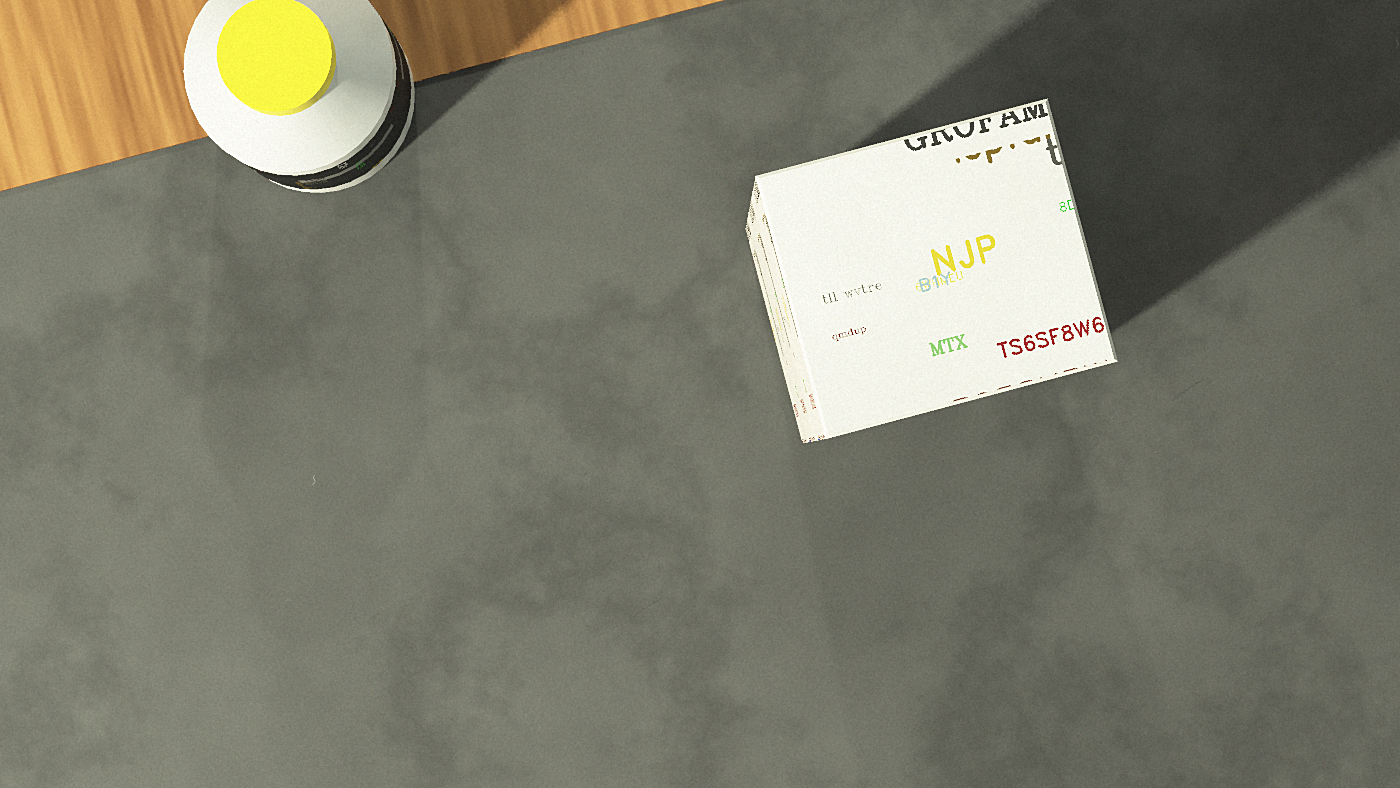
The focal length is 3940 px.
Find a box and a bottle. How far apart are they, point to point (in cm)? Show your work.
Box: at (926, 272), depth ≈ 93.1 cm
Bottle: at (300, 88), depth ≈ 102.7 cm
Offset across the image ≈ 16.6 cm
Depth offset = 102.7 - 93.1 = 9.6 cm
Total distance = √(offset across the image² + depth offset²) = √(16.6² + 9.6²) = 19.2 cm
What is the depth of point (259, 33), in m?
1.03
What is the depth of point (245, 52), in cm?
102.7
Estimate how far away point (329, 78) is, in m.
1.03
